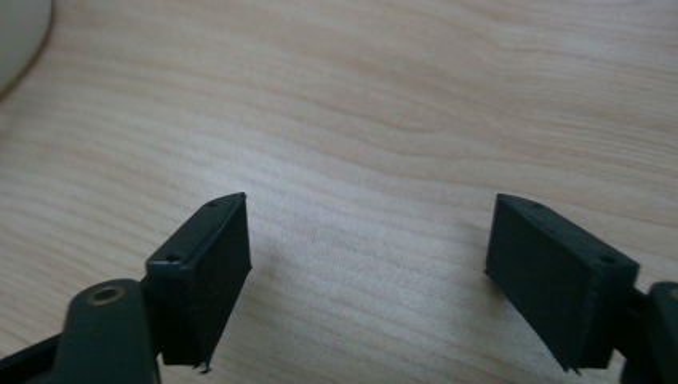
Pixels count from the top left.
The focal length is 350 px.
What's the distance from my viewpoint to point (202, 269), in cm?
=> Depth: 6.6 cm.
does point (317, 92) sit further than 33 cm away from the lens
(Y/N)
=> N
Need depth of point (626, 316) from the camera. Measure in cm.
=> Maybe 6.1 cm.
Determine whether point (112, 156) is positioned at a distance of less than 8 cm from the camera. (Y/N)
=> N
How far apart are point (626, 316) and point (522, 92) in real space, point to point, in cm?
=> About 9.8 cm apart.
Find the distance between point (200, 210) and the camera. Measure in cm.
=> Its depth is about 8.2 cm.
